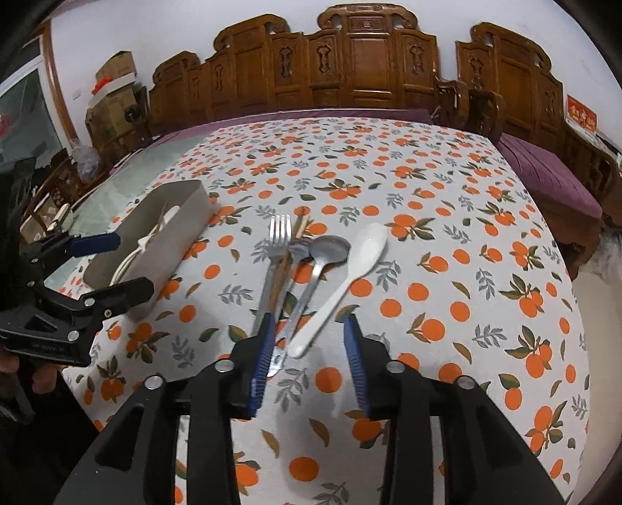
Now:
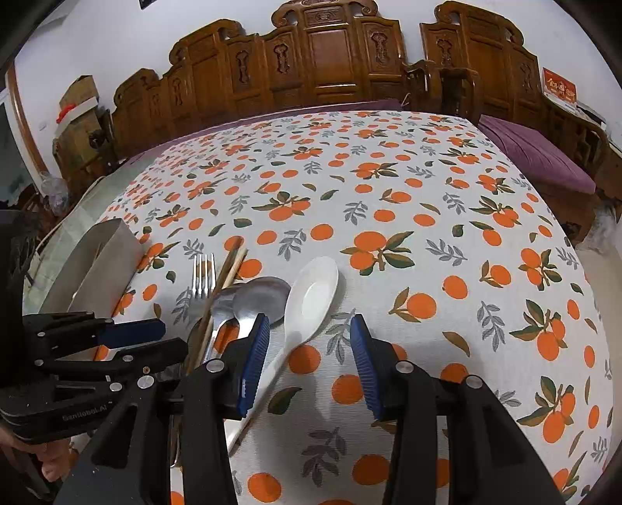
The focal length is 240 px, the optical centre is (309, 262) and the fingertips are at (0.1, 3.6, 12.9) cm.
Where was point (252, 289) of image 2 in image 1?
[321, 242]
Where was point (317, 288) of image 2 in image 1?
[370, 244]
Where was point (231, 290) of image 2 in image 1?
[306, 240]
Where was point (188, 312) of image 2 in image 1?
[267, 255]
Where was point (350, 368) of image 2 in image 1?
[392, 294]
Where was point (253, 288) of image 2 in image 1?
[322, 241]
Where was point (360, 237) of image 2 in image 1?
[398, 217]
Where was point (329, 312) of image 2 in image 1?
[378, 260]
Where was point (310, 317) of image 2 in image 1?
[366, 261]
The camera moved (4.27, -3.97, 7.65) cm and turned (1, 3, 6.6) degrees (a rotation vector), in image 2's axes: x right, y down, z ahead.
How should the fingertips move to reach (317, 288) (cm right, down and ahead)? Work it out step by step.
Match in image 1: (370, 244)
Lens distortion: small
With the camera's turn undone = (370, 244) rotated by (-1, -3, -6.6) degrees = (355, 242)
Parallax in y = 242 - 288 = -46 px
Pixels from centre = 242 - 262 = -20 px
Depth = (focal length × move down - pixels from centre × move ahead) / parallax = (240 × (-3.97) - (-20) × 7.65) / (-46) = (-952.8 - (-153)) / (-46) = -799.8 / (-46) = 17.4 cm
Right of the camera = (x - centre x) × depth / focal length = (317 - 309) × 17.4 / 240 = 0.6 cm
Down from the camera = (y - centre y) × depth / focal length = (288 - 262) × 17.4 / 240 = 1.9 cm
From the fingertips = (right, down, depth) - fingertips = (0.6, 1.9, 17.4) - (0.1, 3.6, 12.9) = (0.5, -1.7, 4.5) cm
Between the fingers? no
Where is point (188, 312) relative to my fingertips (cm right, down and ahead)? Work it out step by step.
Match in image 1: (267, 255)
Lens distortion: too large to triangulate
Depth by eye ≈ 18.3 cm
Right of the camera ≈ -10.3 cm
Down from the camera ≈ 4.3 cm
From the fingertips = (right, down, depth) - fingertips = (-10.3, 4.3, 18.3) - (0.1, 3.6, 12.9) = (-10.4, 0.7, 5.4) cm
Between the fingers? no
